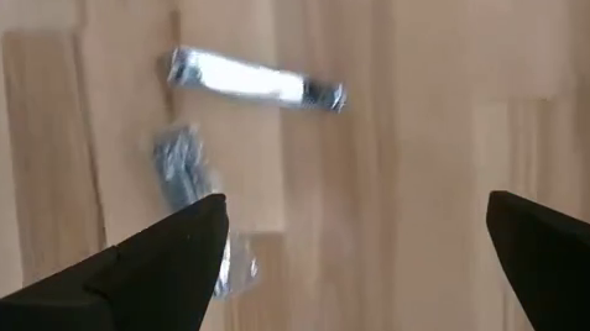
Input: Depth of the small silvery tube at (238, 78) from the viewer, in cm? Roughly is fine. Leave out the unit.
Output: 18
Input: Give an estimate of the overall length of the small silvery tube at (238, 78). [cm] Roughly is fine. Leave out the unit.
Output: 8
